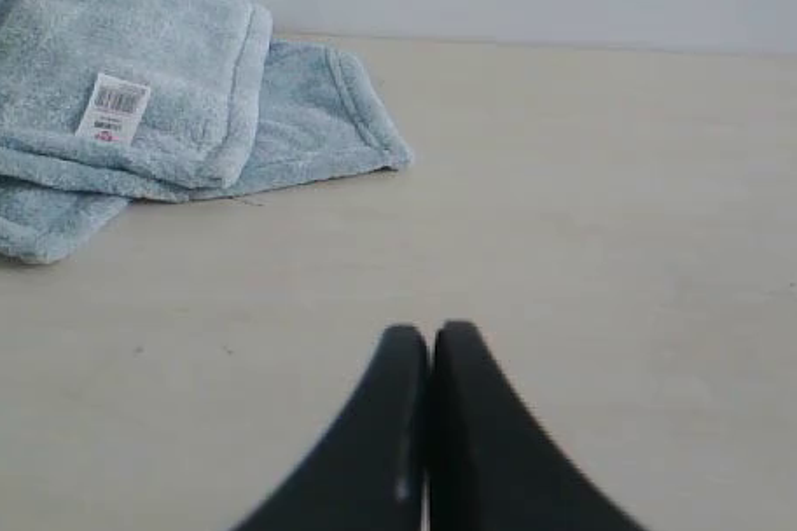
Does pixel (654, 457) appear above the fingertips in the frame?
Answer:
no
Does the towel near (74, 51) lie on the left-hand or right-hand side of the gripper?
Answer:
left
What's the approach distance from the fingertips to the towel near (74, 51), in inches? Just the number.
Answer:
15.0
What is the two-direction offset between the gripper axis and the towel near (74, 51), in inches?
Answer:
left: 7.9 / down: 1.6
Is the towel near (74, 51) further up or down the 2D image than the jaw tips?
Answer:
up
